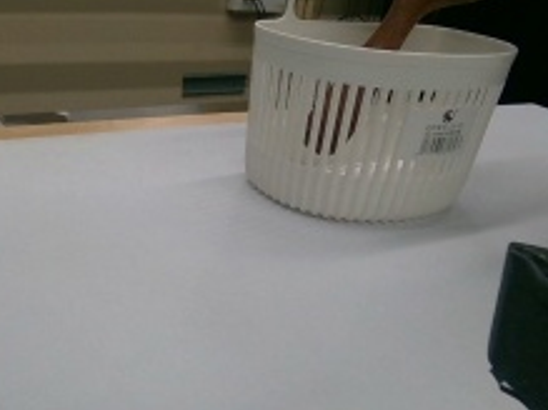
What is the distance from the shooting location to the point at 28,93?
1344 mm

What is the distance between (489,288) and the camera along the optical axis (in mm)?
297

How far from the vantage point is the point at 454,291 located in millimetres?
290

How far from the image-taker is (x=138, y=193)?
341 millimetres

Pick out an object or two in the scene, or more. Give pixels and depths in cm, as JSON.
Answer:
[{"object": "basket", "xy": [376, 121], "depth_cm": 31.2}, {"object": "handle", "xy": [394, 28], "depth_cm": 37.1}]

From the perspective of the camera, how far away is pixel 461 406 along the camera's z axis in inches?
8.41

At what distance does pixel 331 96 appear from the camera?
0.31m

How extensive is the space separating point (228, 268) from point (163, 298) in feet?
0.14

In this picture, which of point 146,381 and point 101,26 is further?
point 101,26

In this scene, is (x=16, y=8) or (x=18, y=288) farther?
(x=16, y=8)

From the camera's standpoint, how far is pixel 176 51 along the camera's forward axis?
1.53 m

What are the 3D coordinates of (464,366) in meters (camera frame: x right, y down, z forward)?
(0.076, 0.066, 0.236)

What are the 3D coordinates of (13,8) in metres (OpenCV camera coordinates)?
(-0.621, -0.474, 1.234)

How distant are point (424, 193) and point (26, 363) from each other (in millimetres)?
247

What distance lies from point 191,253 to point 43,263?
7.6 cm

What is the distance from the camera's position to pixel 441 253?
1.064 ft

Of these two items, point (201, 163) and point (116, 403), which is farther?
point (201, 163)

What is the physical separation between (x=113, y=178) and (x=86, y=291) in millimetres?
133
